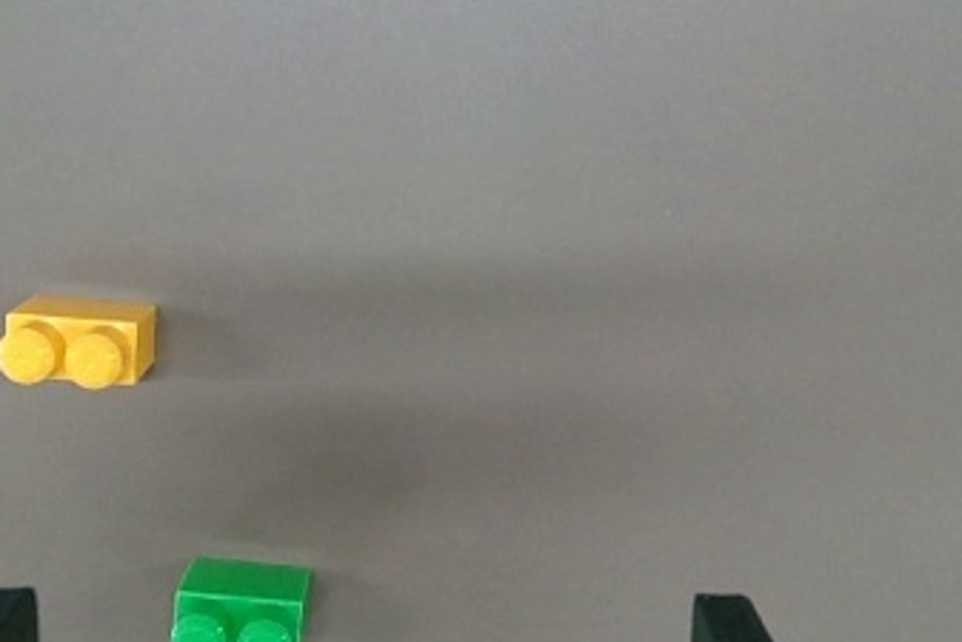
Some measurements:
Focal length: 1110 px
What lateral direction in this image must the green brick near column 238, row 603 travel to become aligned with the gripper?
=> Right
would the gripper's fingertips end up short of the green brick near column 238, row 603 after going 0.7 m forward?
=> No
